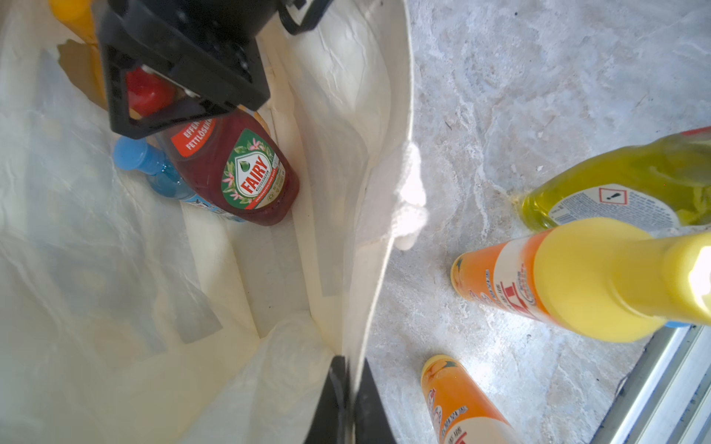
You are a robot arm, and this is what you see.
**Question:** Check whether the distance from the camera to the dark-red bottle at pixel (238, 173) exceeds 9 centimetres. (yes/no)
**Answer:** yes

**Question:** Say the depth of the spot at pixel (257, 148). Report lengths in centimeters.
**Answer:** Looking through the camera, the spot at pixel (257, 148) is about 23.6 centimetres away.

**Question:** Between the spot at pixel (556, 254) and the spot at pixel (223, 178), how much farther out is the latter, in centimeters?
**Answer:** The additional distance from the camera to the spot at pixel (223, 178), beyond the spot at pixel (556, 254), is 9.6 centimetres.

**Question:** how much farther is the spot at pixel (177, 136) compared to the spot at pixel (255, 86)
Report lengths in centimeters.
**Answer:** Depth-wise, the spot at pixel (177, 136) exceeds the spot at pixel (255, 86) by 4.8 centimetres.

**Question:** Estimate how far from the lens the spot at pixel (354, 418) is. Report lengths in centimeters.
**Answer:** The picture puts the spot at pixel (354, 418) at a depth of 7.1 centimetres.

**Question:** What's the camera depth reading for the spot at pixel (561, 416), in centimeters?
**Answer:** The camera depth at the spot at pixel (561, 416) is 27.0 centimetres.

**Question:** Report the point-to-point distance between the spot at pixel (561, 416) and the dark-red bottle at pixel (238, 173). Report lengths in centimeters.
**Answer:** Straight-line distance, the spot at pixel (561, 416) to the dark-red bottle at pixel (238, 173): 41.1 centimetres.

